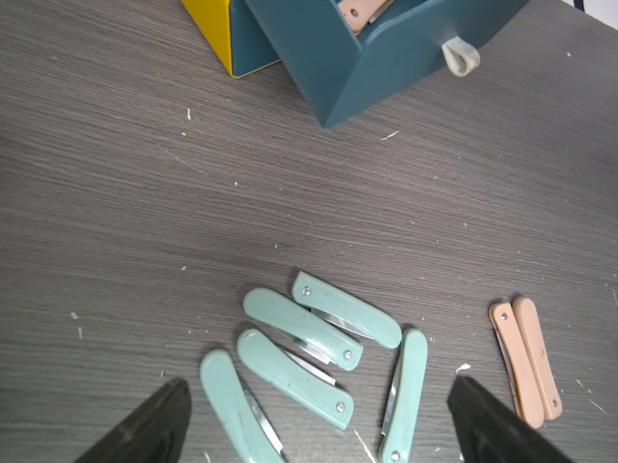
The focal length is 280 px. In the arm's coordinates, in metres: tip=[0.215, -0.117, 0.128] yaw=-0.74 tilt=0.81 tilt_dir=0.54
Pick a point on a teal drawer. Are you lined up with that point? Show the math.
Teal drawer: at (347, 71)
Spot straight below the gripper: (270, 361)
Gap right in the picture ≈ 0.013 m
Gap up in the picture ≈ 0.127 m
Picture right, in the arm's axes = (cos(yaw), sin(yaw)) = (cos(-0.74), sin(-0.74)) = (0.738, -0.674)
Picture up, in the arm's axes = (-sin(yaw), cos(yaw)) = (0.674, 0.738)
Move = gap right × picture right + gap up × picture up = 0.013 × (0.738, -0.674) + 0.127 × (0.674, 0.738) = (0.095, 0.085) m
Target = tip + move = (0.215, -0.117) + (0.095, 0.085) = (0.310, -0.032) m
Distance to move = √(0.095² + 0.085²) = 0.127 m
Lined up (within 0.02 m)? 0.127 ≥ 0.02, so no
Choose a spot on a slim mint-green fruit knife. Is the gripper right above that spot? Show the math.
Slim mint-green fruit knife: at (304, 382)
Spot straight below the gripper: (270, 361)
Gap right in the picture ≈ 0.024 m
Gap up in the picture ≈ -0.015 m
Picture right, in the arm's axes = (cos(yaw), sin(yaw)) = (cos(-0.74), sin(-0.74)) = (0.738, -0.674)
Picture up, in the arm's axes = (-sin(yaw), cos(yaw)) = (0.674, 0.738)
Move = gap right × picture right + gap up × picture up = 0.024 × (0.738, -0.674) + (-0.015) × (0.674, 0.738) = (0.008, -0.027) m
Target = tip + move = (0.215, -0.117) + (0.008, -0.027) = (0.223, -0.144) m
Distance to move = √(0.008² + (-0.027)²) = 0.028 m
Lined up (within 0.02 m)? 0.028 ≥ 0.02, so no
